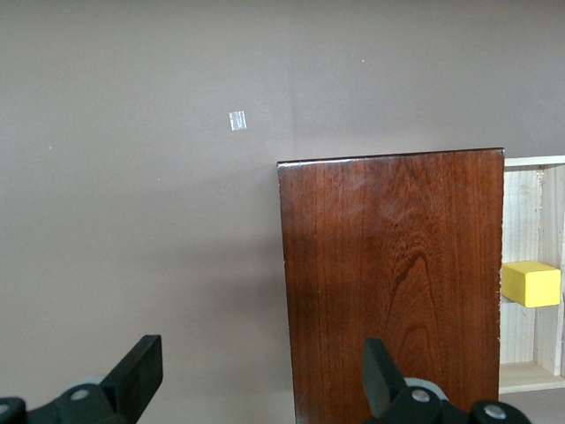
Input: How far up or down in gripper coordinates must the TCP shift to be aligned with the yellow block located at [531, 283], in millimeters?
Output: 53 millimeters down
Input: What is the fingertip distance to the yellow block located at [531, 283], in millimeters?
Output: 440 millimeters
